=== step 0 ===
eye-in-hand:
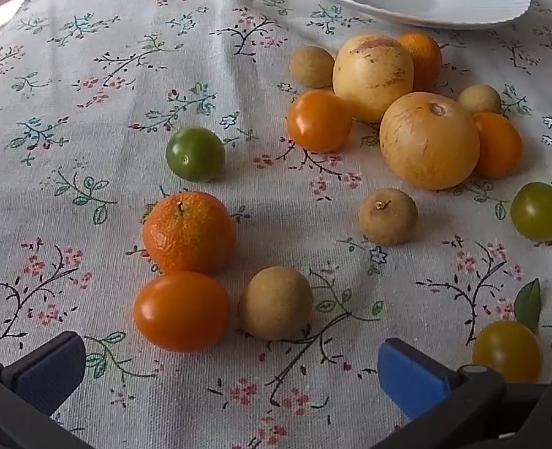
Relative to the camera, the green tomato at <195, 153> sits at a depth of 20.3cm.
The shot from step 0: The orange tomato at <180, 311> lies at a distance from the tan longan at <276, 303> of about 3.4cm.
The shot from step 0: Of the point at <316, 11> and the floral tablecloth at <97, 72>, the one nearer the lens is the floral tablecloth at <97, 72>.
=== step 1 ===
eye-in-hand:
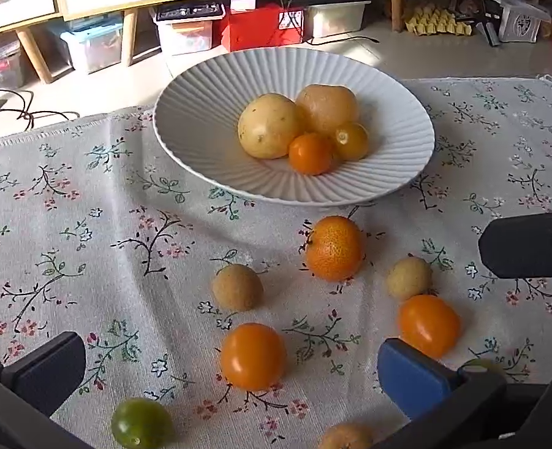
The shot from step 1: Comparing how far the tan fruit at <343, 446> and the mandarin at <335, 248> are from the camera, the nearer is the tan fruit.
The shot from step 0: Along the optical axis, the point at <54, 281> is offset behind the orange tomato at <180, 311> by 3.0cm.
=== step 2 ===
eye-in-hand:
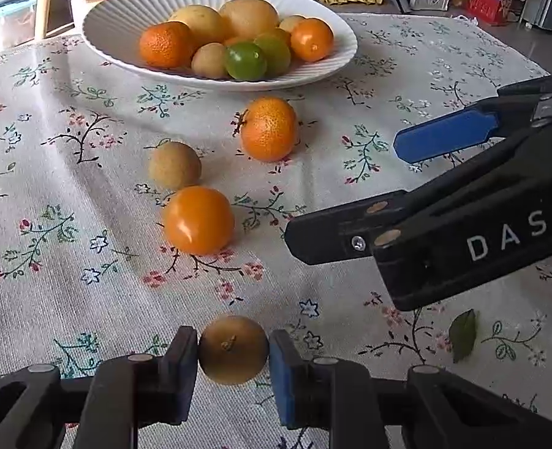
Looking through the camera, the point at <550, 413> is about 17.2cm away.
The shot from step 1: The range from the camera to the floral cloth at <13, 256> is 26.2cm.
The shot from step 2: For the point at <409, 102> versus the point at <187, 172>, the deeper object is the point at <409, 102>.
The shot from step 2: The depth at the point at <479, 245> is 10.3cm.
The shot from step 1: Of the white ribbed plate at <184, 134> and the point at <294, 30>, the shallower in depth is the white ribbed plate at <184, 134>.
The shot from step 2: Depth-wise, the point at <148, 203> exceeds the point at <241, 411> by 6.8cm.
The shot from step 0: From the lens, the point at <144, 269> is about 19.1cm away.
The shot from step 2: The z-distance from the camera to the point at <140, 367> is 9.9cm.
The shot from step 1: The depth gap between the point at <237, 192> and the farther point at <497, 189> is 7.9cm.
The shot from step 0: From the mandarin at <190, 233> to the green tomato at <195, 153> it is 4.8cm.
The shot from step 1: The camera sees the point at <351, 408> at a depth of 21.3cm.
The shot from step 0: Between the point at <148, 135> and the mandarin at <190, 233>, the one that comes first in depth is the mandarin at <190, 233>.
